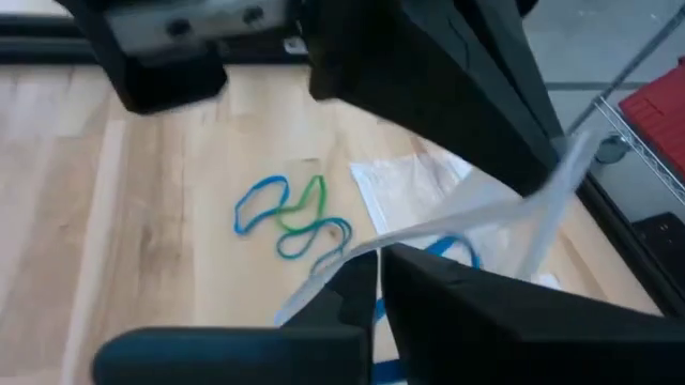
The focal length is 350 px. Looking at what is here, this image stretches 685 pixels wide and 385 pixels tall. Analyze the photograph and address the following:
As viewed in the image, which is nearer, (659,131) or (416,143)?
(416,143)

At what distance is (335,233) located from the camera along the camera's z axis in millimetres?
345

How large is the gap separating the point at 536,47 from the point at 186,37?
268.2 centimetres

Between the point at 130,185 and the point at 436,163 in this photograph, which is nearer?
the point at 130,185

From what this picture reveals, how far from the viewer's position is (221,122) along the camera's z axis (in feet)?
1.33

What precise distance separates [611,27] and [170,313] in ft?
11.49

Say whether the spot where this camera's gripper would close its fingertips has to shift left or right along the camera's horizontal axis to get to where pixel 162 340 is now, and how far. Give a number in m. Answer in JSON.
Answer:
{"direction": "left", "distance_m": 0.030}

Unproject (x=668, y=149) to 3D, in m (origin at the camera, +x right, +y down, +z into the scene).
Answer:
(1.003, -0.140, 1.062)

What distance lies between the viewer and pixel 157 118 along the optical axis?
0.39 metres

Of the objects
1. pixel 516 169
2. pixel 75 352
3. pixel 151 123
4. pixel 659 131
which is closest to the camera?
pixel 516 169

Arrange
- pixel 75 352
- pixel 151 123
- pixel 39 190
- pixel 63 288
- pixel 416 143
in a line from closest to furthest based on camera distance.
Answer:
1. pixel 75 352
2. pixel 63 288
3. pixel 39 190
4. pixel 151 123
5. pixel 416 143

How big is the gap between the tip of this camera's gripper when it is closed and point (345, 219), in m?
0.25

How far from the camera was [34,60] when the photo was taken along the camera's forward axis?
403 millimetres

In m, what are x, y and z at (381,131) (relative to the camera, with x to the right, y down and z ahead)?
(0.048, -0.081, 0.442)

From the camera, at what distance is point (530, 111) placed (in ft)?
0.30

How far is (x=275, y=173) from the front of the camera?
1.229 ft

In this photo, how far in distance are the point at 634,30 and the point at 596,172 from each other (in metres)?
1.94

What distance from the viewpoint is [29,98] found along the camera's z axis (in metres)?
0.38

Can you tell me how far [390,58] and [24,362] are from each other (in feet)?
1.05

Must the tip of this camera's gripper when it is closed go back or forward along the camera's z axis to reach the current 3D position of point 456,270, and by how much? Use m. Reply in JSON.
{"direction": "back", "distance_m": 0.033}

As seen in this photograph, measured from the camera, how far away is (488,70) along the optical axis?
9.2cm

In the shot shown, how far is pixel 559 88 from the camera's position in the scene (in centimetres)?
200.6

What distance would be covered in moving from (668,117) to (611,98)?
184 millimetres

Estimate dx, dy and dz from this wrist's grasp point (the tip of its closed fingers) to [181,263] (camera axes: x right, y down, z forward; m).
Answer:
(-0.153, 0.042, 0.193)

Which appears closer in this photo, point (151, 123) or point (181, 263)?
point (181, 263)

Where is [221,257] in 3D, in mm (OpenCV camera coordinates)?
(-111, 57, 312)

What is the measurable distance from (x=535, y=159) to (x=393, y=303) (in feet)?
0.17
